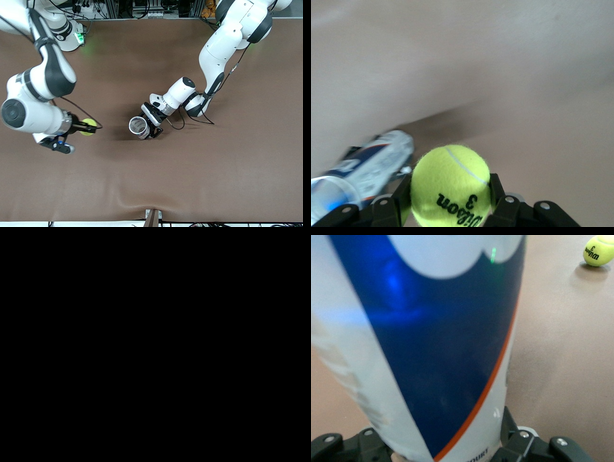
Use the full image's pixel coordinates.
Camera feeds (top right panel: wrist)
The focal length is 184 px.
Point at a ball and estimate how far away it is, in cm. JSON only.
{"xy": [451, 187], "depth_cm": 11.9}
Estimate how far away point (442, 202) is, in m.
0.117
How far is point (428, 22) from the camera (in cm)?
34.6
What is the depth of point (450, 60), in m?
0.366
